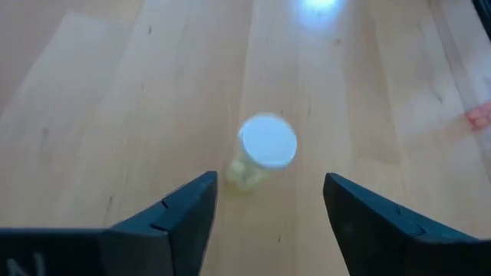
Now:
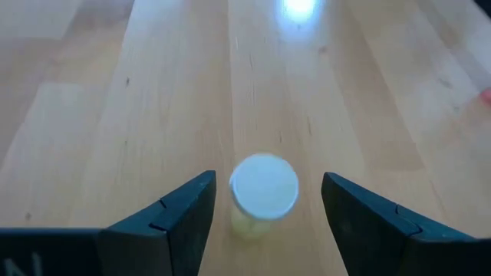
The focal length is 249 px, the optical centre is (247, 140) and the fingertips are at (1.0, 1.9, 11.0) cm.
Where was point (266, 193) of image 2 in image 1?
[269, 147]
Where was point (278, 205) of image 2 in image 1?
[278, 158]
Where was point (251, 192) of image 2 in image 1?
[257, 144]
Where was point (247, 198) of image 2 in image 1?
[253, 147]
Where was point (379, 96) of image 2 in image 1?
[377, 96]
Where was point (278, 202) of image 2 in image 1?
[278, 155]
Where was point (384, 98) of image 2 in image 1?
[382, 99]
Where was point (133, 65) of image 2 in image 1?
[157, 15]
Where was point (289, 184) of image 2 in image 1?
[289, 143]
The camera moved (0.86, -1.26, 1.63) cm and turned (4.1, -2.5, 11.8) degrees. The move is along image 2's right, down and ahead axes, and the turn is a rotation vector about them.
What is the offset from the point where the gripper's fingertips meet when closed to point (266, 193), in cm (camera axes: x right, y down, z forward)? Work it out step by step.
Match in image 1: (269, 147)
Lens distortion: small
With the camera's turn undone = (269, 147) rotated by (-4.1, 2.5, -11.8) degrees = (283, 159)
Disparity in y = 159 - 193 = -34 px
Pixels from centre = 159 - 140 = 19 px
Depth = (focal length × move down - pixels from centre × move ahead) / disparity = (249 × (-1.26) - 19 × 1.63) / (-34) = (-313.74 - 30.97) / (-34) = -344.71 / (-34) = 10.1 cm
Right of the camera = (x - centre x) × depth / focal length = (266 - 247) × 10.1 / 249 = 0.8 cm
Down from the camera = (y - centre y) × depth / focal length = (193 - 140) × 10.1 / 249 = 2.1 cm
From the fingertips = (right, down, depth) - fingertips = (0.8, 2.1, 10.1) - (1.0, 1.9, 11.0) = (-0.2, 0.2, -0.9) cm
Between the fingers? yes
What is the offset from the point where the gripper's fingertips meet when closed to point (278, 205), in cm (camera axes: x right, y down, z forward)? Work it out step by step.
Match in image 1: (278, 158)
Lens distortion: small
With the camera's turn undone = (278, 158) rotated by (-4.1, 2.5, -11.8) degrees = (294, 168)
Disparity in y = 168 - 205 = -37 px
Pixels from centre = 168 - 140 = 28 px
Depth = (focal length × move down - pixels from centre × move ahead) / disparity = (249 × (-1.26) - 28 × 1.63) / (-37) = (-313.74 - 45.64) / (-37) = -359.38 / (-37) = 9.7 cm
Right of the camera = (x - centre x) × depth / focal length = (278 - 247) × 9.7 / 249 = 1.2 cm
Down from the camera = (y - centre y) × depth / focal length = (205 - 140) × 9.7 / 249 = 2.5 cm
From the fingertips = (right, down, depth) - fingertips = (1.2, 2.5, 9.7) - (1.0, 1.9, 11.0) = (0.2, 0.6, -1.3) cm
Between the fingers? yes
